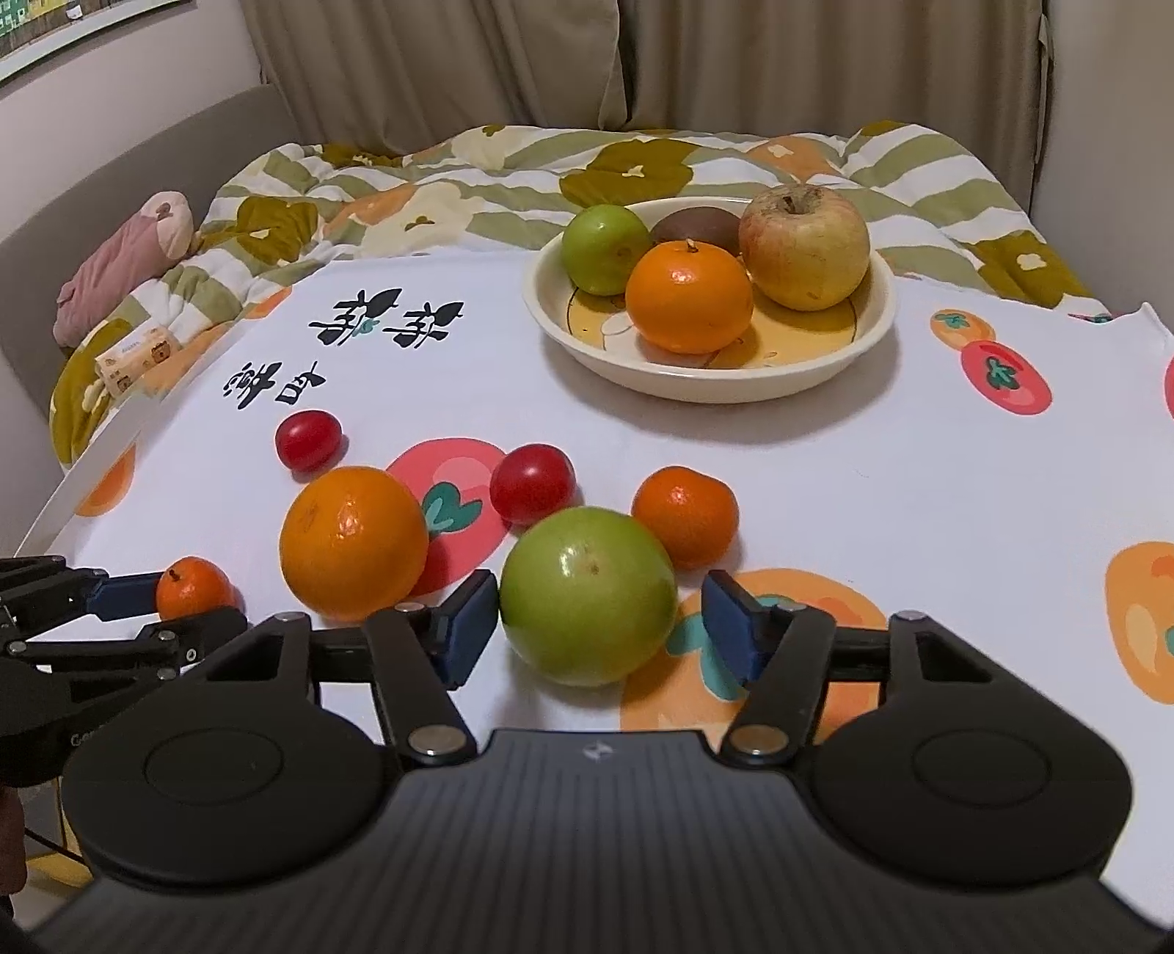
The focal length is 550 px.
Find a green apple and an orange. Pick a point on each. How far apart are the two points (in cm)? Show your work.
Green apple: pixel (588, 584), depth: about 12.4 cm
Orange: pixel (352, 544), depth: about 16.7 cm
Difference across the image: about 7.9 cm
Depth difference = 16.7 - 12.4 = 4.3 cm
Straight-line distance = sqrt(difference across the image^2 + depth difference^2) = sqrt(7.9^2 + 4.3^2) = 9.0 cm
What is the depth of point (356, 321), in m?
0.349
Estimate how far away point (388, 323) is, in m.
0.341
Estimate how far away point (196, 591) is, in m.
0.171
